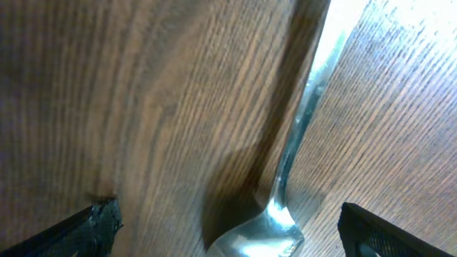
sideways move to the spoon: Right: 1.9 centimetres.
side shift to align with the thin metal utensil handle: Right: 3.5 centimetres.
fingertips to the thin metal utensil handle along approach axis: 0.7 centimetres.
